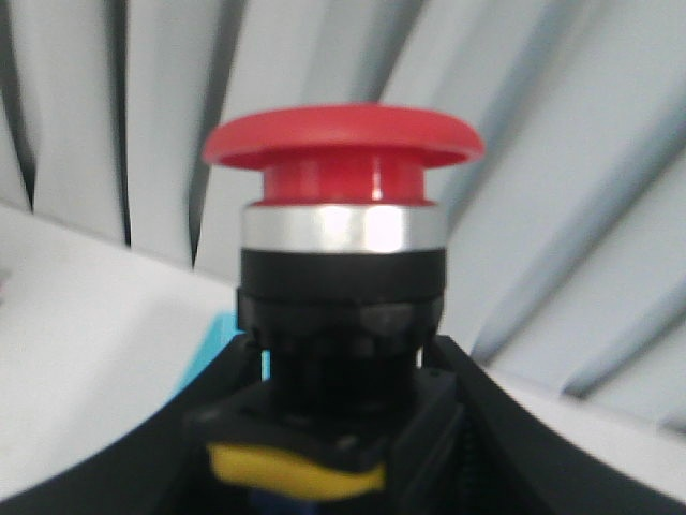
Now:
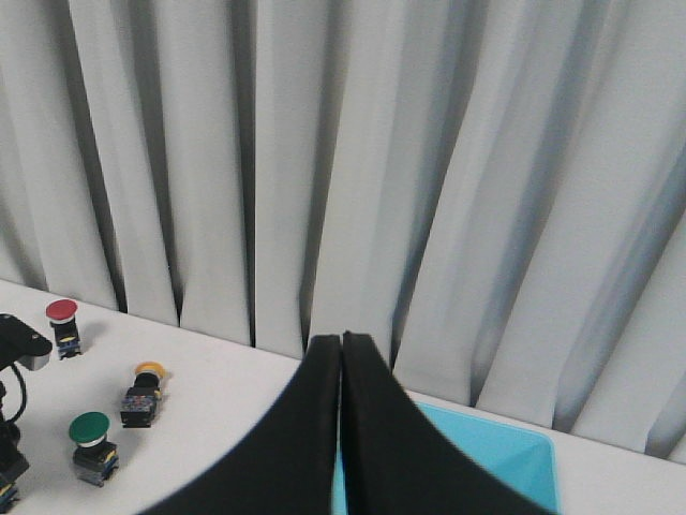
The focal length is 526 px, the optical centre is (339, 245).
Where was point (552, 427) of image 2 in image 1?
hidden
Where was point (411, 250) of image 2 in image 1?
hidden
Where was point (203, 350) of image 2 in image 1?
[57, 245]
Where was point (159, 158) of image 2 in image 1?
out of view
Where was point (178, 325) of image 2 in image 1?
[29, 210]
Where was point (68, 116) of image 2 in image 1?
out of view
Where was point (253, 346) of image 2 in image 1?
[128, 243]
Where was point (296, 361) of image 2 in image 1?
[182, 271]
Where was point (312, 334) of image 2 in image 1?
[202, 242]
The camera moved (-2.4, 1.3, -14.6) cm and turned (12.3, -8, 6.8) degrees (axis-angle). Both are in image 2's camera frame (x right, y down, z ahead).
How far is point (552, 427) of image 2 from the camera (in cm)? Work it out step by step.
Match in image 1: hidden, so can't triangulate
Depth ≈ 71.5 cm
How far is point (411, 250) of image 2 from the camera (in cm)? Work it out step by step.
Match in image 1: hidden, so can't triangulate
Depth ≈ 63.6 cm
